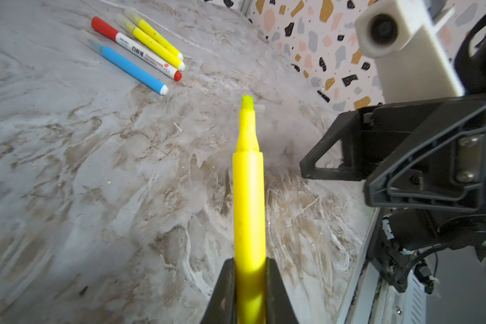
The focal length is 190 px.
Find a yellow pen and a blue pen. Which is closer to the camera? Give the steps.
Yellow pen: at (122, 20), depth ≈ 33.5 cm
Blue pen: at (87, 38), depth ≈ 28.1 cm
Depths: 28.1 < 33.5
Closer to the camera: blue pen
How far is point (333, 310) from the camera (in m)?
0.232
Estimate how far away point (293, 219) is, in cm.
27.8
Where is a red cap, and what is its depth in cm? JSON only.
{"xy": [98, 24], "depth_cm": 29.0}
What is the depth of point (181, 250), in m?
0.190
